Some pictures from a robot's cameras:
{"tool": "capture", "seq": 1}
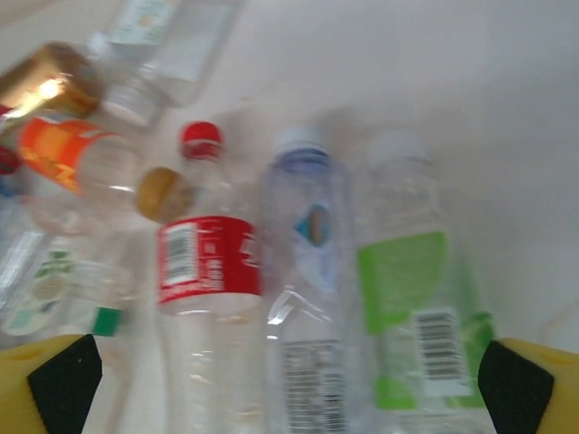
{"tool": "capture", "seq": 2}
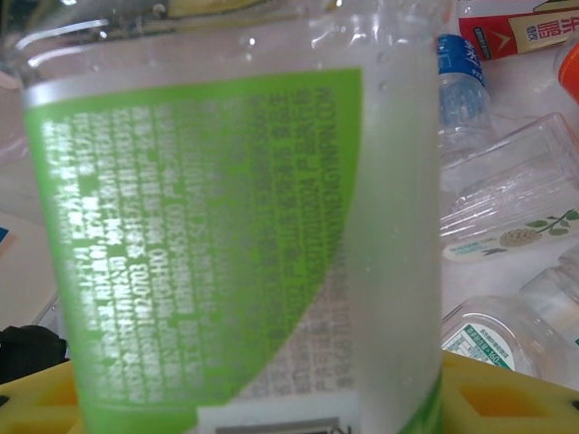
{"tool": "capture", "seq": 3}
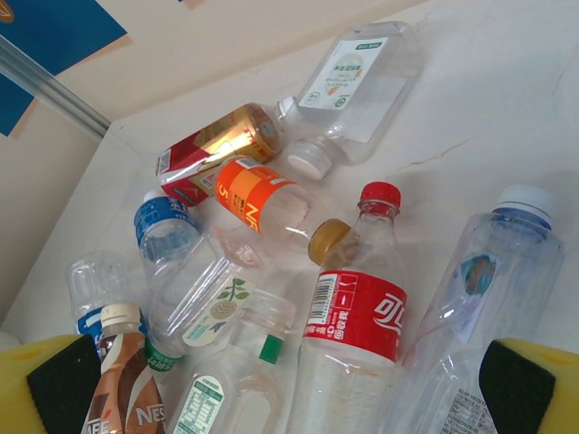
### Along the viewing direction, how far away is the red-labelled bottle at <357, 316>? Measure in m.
0.237 m.

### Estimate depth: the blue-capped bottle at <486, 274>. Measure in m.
0.218 m.

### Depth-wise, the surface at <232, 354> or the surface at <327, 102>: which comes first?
The surface at <232, 354>.

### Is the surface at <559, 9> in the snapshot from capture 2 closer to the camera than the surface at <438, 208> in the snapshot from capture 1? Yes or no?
No.

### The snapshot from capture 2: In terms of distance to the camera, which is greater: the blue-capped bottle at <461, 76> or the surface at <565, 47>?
The blue-capped bottle at <461, 76>.

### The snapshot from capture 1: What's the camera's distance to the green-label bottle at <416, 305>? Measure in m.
0.169 m.

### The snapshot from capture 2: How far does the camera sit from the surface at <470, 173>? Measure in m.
0.250 m.

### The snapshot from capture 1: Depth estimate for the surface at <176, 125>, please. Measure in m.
0.338 m.

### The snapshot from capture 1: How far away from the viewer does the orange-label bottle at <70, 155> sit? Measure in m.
0.288 m.

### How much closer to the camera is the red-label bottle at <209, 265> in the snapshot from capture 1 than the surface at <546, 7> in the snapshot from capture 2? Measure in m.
0.059 m.

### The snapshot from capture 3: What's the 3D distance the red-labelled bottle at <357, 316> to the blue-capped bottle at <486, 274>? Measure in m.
0.076 m.

